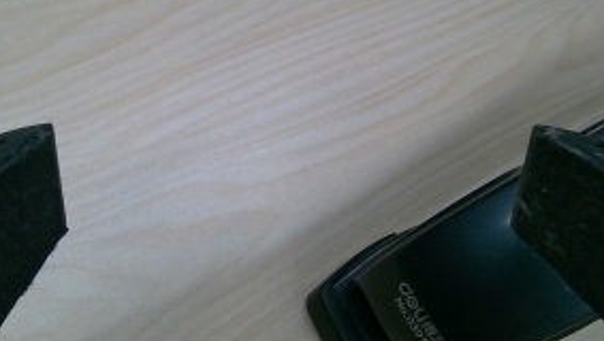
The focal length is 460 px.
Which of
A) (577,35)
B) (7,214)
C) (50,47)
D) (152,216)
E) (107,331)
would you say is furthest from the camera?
(577,35)

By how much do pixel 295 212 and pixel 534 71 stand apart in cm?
17.5

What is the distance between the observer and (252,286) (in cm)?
18.2

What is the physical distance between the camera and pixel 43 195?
0.083 m

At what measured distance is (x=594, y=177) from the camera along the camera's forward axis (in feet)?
0.264

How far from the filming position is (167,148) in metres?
0.199

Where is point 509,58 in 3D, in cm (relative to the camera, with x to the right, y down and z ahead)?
(12.0, -6.6, 27.9)

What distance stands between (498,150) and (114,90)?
19.1 centimetres

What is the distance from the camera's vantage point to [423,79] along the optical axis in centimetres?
25.5

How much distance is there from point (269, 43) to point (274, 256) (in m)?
0.113

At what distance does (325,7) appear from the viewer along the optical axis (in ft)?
0.861

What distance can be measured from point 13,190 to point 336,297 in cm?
12.6

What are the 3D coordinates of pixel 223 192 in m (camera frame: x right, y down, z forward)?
(-0.034, 0.009, 0.196)

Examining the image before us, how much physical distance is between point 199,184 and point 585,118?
0.713 ft

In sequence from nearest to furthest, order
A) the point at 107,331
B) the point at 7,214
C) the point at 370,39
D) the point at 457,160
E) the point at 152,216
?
the point at 7,214 < the point at 107,331 < the point at 152,216 < the point at 457,160 < the point at 370,39

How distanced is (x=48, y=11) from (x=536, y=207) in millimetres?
227

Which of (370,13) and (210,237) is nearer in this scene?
(210,237)

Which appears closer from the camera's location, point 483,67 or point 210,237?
point 210,237

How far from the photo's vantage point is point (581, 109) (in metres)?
0.273

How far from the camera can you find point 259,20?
0.806ft

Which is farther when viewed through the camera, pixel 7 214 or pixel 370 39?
pixel 370 39

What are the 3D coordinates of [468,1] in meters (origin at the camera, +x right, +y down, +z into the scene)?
(0.104, -0.107, 0.295)

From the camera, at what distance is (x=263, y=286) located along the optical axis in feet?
0.602
